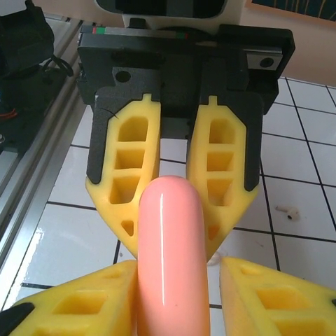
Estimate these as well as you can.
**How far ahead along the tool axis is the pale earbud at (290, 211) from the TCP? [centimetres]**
26.2 centimetres

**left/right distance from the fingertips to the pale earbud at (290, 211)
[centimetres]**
Right by 16.5 centimetres

